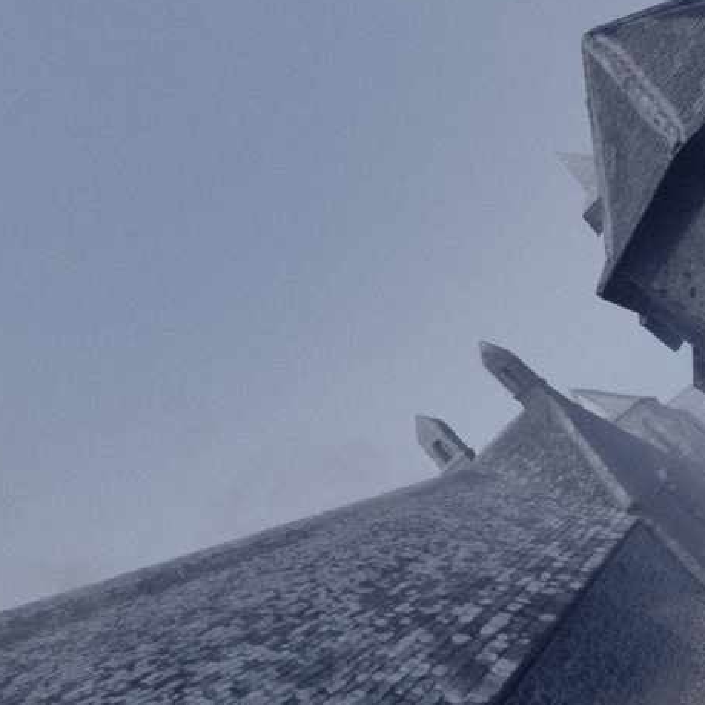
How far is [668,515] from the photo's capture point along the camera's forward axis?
19351 mm

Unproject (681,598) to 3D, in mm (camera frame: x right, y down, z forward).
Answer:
(8982, 6882, 14528)

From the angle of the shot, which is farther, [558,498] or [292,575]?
[558,498]

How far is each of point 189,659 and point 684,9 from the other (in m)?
15.2

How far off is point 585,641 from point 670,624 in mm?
4456

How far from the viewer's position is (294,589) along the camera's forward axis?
36.8ft

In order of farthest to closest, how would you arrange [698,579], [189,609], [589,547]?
[698,579], [589,547], [189,609]

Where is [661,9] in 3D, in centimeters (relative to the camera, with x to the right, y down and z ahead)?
(609, -685, 1099)

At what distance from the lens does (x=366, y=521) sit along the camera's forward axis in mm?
17395

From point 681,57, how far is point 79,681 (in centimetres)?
1523

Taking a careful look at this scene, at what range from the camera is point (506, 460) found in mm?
25326

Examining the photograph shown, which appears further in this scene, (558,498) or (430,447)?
(430,447)

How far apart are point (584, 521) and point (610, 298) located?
7.95 meters

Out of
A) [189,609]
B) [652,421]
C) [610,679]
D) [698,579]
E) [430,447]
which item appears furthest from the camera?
[652,421]

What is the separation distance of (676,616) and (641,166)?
36.5 ft

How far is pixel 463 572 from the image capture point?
471 inches

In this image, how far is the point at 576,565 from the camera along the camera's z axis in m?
12.5

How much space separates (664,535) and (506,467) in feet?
27.4

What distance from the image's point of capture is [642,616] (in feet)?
40.1

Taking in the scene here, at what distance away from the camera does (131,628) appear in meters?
9.24

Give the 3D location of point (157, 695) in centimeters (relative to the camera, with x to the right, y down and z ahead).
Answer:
(-297, 519, 692)

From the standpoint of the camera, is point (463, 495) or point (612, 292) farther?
point (463, 495)

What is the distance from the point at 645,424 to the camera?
4373cm
